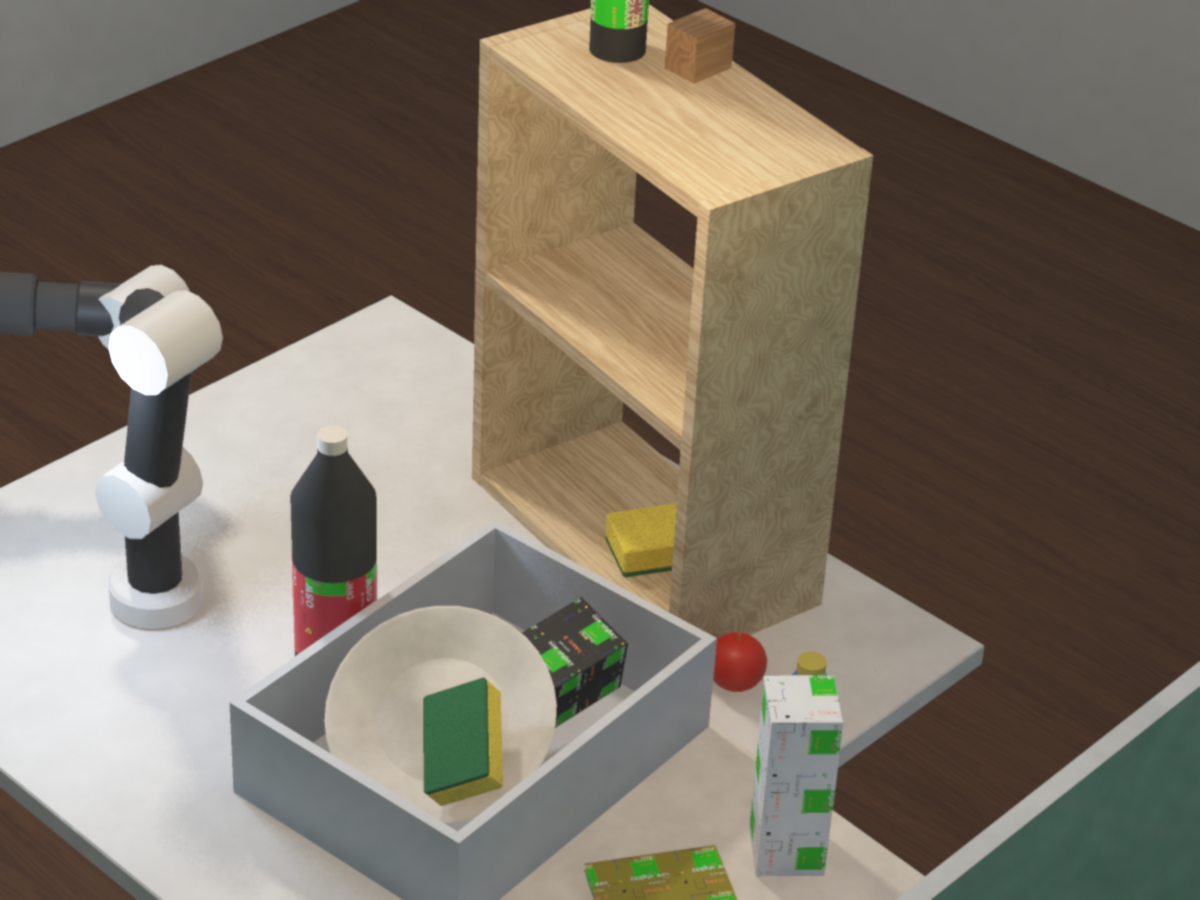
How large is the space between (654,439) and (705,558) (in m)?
1.626

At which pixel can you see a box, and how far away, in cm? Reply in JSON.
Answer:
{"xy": [795, 775], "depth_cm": 268.5}

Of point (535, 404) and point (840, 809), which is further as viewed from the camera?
point (840, 809)

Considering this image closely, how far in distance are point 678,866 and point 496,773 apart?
0.690 feet

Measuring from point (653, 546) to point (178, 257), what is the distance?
2.077 meters

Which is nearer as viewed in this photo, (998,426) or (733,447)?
(733,447)

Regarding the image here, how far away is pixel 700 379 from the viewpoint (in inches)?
110.21

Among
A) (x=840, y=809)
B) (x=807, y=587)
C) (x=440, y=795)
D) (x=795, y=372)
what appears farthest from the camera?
(x=840, y=809)

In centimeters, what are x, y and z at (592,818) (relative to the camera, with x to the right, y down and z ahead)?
(-0.8, 36.9, 281.0)

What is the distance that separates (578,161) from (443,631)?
23.10 inches

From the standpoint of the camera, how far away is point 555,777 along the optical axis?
2.711 meters

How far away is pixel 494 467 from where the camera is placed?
3.265 metres

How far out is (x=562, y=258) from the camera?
10.246 ft

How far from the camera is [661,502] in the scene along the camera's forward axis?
10.584 ft

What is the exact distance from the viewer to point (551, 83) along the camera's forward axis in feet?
9.425

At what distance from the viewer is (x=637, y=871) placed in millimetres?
2746

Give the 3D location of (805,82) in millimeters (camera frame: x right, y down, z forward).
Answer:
(410, -732, 5586)

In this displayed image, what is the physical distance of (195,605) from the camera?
3.042m

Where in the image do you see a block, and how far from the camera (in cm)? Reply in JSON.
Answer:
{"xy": [699, 45], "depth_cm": 286.2}
